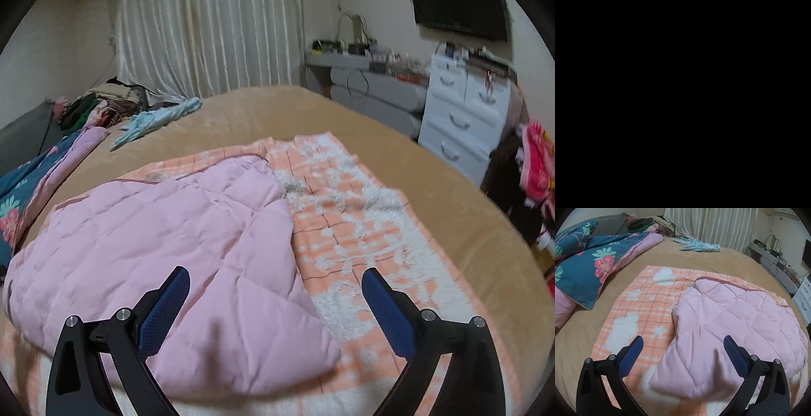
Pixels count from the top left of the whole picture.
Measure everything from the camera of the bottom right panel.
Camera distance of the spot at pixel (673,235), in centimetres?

~178.3 centimetres

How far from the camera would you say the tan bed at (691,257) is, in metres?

~0.615 metres

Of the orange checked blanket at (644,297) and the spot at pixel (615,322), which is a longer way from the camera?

The orange checked blanket at (644,297)

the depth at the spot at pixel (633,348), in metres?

~0.086 metres

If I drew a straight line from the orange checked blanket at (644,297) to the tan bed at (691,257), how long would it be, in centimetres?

~47.4 centimetres

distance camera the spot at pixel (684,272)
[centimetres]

~45.0 centimetres

